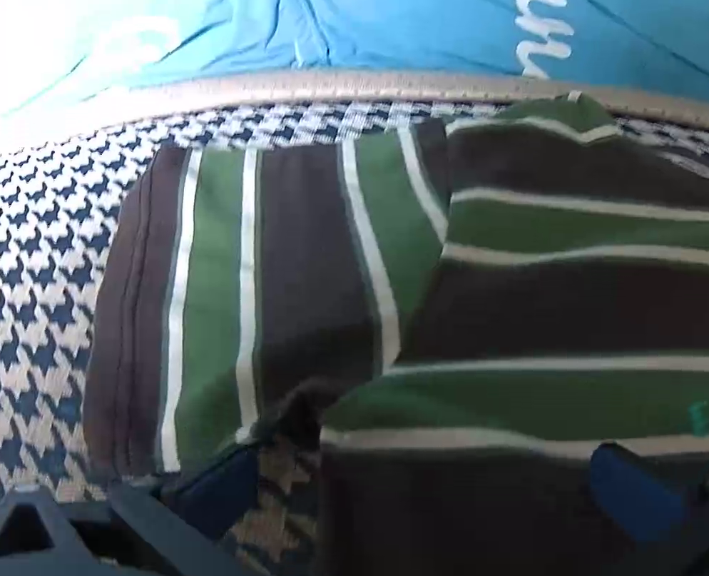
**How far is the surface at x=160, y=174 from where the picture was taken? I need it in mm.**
244

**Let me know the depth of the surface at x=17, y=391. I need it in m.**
0.186

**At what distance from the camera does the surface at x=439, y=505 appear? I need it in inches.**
5.3

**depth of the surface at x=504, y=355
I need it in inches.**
6.7

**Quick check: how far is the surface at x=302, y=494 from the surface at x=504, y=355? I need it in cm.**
7.9

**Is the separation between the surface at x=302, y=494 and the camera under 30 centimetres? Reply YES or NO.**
YES

